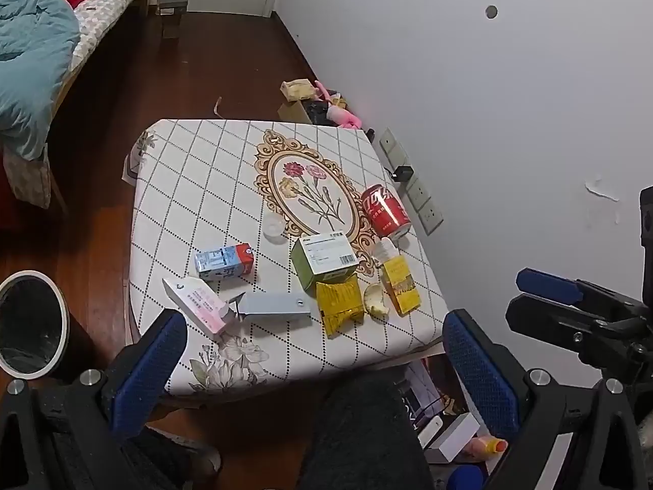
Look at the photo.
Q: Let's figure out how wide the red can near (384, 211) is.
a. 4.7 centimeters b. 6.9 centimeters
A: b
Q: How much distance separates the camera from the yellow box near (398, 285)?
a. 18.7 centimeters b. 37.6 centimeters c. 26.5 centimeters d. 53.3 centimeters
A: d
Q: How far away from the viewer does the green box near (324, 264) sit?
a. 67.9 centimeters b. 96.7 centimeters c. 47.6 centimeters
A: c
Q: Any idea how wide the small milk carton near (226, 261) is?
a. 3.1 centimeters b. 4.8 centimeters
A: b
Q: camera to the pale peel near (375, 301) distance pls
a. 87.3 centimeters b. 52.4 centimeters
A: b
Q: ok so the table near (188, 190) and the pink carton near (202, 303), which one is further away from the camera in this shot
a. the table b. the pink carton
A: a
